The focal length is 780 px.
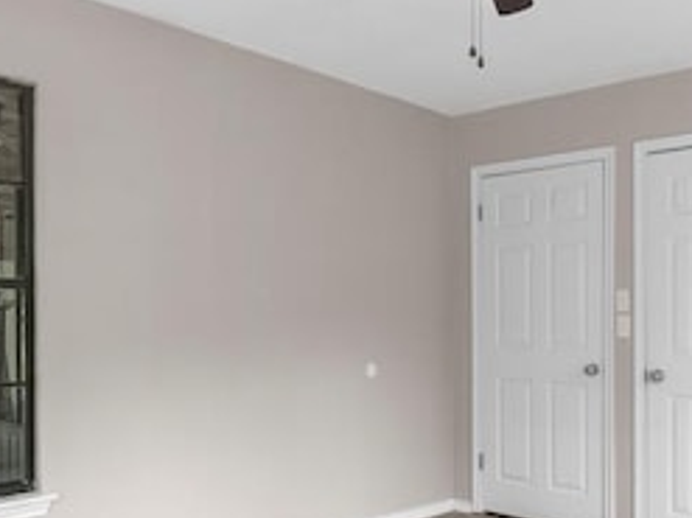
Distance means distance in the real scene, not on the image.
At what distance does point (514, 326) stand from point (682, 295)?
1094mm

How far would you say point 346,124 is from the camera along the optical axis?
4582 millimetres

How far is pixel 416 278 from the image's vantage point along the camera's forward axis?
4.93 metres

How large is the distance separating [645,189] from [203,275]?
93.4 inches

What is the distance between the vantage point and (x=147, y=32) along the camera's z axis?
3727 millimetres

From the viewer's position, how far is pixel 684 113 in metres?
4.03

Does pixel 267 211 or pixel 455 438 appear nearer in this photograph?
pixel 267 211

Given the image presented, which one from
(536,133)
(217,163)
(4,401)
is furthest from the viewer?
(536,133)

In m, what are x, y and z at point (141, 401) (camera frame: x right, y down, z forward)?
(-0.91, 0.66, 3.56)

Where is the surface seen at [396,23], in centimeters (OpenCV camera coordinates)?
(25, -106, 367)

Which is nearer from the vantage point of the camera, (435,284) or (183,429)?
(183,429)

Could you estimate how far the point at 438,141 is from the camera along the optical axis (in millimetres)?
5156

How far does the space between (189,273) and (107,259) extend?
40cm

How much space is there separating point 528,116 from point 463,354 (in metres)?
1.56

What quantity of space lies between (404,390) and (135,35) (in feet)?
8.18

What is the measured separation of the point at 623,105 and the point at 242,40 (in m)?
2.07

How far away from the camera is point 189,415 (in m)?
3.71

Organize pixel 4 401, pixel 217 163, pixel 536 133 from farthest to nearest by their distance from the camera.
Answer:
pixel 536 133
pixel 217 163
pixel 4 401

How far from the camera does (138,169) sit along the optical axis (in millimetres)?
3645

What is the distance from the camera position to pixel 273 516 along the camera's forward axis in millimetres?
4016

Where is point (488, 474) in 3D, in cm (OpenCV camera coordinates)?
(93, 139, 483)

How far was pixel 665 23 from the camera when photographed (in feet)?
11.5

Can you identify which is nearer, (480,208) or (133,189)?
(133,189)
